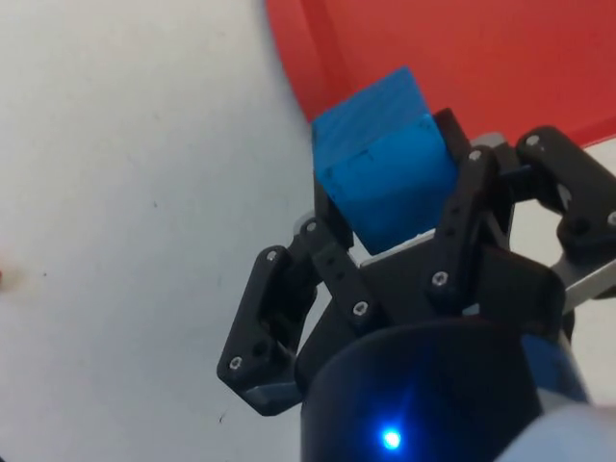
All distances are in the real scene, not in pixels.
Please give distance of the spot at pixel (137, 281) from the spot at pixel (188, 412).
16.9cm
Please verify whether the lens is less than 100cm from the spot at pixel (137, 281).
yes
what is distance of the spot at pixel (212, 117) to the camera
40.6cm
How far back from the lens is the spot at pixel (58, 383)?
54.9cm
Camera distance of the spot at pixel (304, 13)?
34.2cm
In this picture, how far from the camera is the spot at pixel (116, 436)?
59.7cm
